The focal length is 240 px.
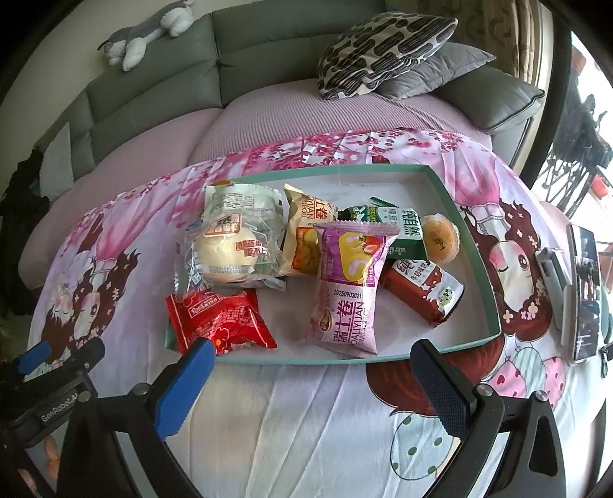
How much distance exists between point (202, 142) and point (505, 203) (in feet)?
2.152

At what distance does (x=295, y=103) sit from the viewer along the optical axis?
48.1 cm

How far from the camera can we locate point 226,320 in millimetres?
171

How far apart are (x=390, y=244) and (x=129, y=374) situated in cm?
30.0

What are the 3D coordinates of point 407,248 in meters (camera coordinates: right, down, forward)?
(0.080, -0.018, 0.183)

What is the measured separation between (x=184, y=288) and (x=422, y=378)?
175 millimetres

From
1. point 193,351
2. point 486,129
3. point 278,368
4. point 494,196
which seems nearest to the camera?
point 193,351

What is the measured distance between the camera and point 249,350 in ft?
0.641

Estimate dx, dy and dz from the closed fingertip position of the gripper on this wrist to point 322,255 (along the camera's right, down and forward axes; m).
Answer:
(0.007, -0.047, 0.042)

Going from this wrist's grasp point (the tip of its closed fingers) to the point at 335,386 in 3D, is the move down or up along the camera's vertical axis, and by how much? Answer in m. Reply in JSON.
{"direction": "down", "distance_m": 0.056}

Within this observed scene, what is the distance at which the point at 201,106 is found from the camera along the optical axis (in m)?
0.738

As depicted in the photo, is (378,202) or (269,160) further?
(269,160)

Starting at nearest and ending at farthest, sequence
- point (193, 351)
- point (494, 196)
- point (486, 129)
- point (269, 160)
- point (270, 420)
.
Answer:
point (193, 351), point (270, 420), point (494, 196), point (269, 160), point (486, 129)

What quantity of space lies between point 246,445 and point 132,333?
0.620 ft

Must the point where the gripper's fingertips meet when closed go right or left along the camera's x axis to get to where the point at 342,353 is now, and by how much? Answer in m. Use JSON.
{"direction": "right", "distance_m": 0.025}

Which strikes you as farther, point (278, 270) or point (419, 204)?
point (419, 204)

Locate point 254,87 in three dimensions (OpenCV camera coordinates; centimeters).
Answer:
(-22.4, -72.9, 71.4)

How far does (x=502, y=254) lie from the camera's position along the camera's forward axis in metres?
0.208

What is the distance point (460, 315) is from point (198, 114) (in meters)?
1.013

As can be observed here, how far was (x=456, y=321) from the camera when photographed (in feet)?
0.593

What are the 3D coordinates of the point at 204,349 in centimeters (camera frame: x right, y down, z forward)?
(-4.8, 3.5, 9.4)

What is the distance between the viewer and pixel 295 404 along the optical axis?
0.545ft

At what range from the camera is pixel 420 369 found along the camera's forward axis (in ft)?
0.301

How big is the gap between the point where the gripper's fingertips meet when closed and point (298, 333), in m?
0.074

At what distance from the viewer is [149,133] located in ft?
2.184

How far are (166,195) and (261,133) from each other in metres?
0.233

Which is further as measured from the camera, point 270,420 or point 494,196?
point 494,196
